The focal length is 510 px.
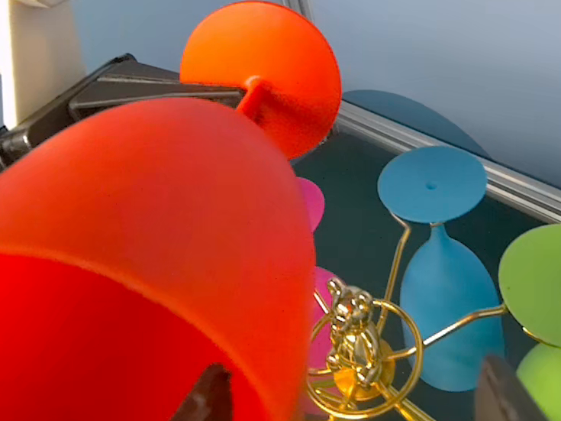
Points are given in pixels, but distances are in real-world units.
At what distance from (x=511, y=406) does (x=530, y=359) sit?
291 mm

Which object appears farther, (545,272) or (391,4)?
(391,4)

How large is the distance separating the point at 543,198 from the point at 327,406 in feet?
1.54

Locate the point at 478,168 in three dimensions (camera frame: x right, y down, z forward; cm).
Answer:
(14.3, -2.9, 35.5)

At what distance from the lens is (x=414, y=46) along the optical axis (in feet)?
2.34

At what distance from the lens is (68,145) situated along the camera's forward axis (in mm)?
117

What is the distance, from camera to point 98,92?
0.825 feet

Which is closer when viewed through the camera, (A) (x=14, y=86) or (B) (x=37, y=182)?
(B) (x=37, y=182)

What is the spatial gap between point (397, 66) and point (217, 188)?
0.72 metres

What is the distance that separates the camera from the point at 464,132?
731 millimetres

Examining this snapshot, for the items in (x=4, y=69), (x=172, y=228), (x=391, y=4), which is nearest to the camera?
(x=172, y=228)

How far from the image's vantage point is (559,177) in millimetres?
635

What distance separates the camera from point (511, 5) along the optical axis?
54.5 cm

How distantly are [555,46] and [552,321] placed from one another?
15.36 inches

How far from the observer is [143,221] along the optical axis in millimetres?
97

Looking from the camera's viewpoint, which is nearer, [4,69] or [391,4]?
[4,69]

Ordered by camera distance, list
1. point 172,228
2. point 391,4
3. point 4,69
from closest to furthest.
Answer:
1. point 172,228
2. point 4,69
3. point 391,4

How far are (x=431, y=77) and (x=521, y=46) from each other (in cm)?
16.8

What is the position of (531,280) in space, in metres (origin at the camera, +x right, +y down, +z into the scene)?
(0.139, 0.035, 0.281)

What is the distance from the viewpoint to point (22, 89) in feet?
0.78

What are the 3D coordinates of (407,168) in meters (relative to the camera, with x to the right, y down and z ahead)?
(0.097, -0.031, 0.379)

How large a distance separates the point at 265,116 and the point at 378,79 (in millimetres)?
625

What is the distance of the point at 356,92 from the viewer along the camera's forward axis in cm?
89.8
